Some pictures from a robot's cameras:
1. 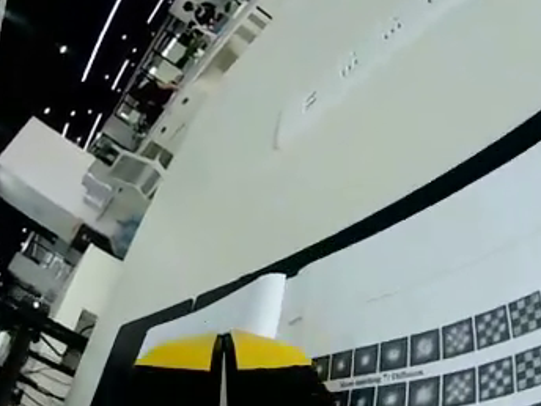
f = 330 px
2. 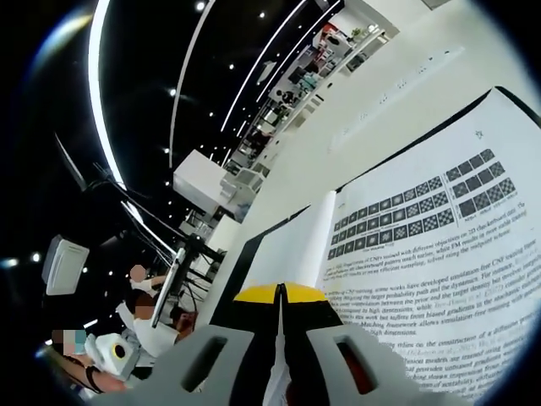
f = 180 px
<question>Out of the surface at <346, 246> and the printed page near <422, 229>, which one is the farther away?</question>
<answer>the surface at <346, 246></answer>
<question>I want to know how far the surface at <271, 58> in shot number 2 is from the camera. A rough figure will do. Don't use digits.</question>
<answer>one hundred seventy-two inches</answer>
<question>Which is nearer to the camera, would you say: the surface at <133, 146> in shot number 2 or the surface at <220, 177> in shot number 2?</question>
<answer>the surface at <133, 146> in shot number 2</answer>
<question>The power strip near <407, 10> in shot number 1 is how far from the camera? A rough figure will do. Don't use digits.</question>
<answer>eight inches</answer>
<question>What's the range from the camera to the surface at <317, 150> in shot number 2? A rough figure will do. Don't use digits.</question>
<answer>fourteen inches</answer>
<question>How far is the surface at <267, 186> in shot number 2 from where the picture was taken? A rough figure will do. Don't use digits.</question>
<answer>twenty-four inches</answer>
